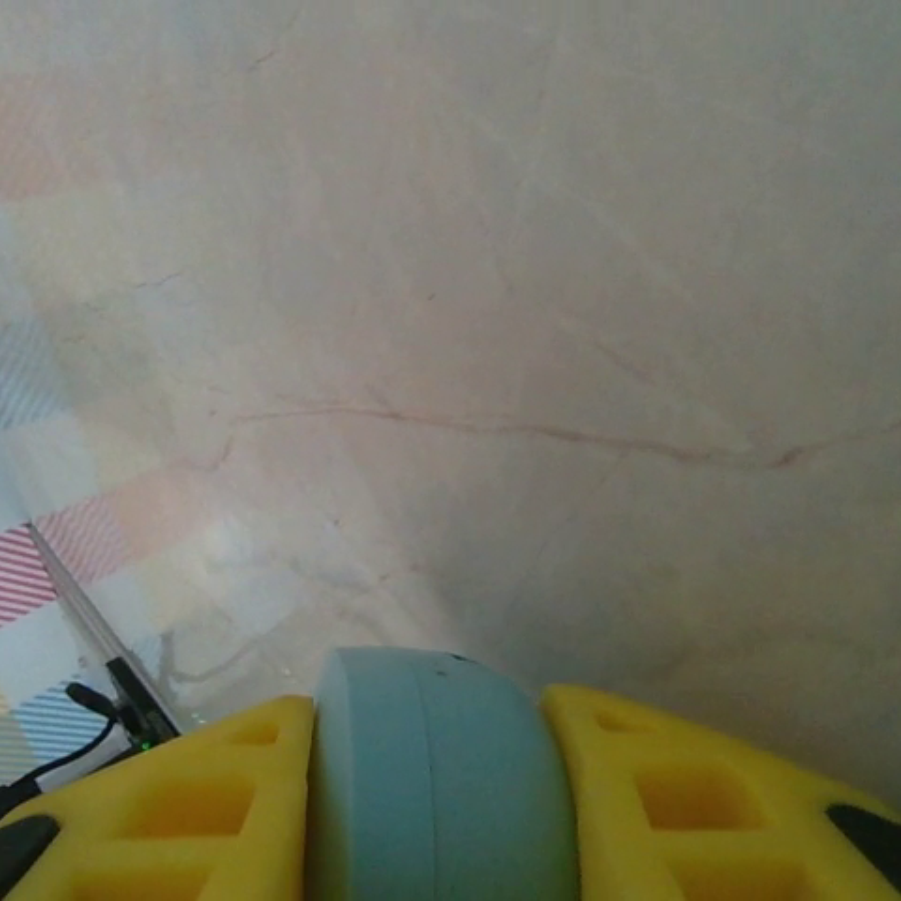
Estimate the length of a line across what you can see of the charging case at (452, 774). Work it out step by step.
Actual size ≈ 2.6 cm
Opposite edges: (314, 774), (565, 774)
Size in the image = 565 - 314 = 251 px
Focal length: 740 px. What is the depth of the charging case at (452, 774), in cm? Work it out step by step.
Distance from the camera = focal length × actual size / size in the image = 740 × 2.6 / 251 = 7.7 cm
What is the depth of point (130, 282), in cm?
18.4
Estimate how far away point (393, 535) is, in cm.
12.9
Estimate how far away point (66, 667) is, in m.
0.716
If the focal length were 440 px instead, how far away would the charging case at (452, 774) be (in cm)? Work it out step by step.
Distance from the camera = focal length × actual size / size in the image = 440 × 2.6 / 251 = 4.6 cm
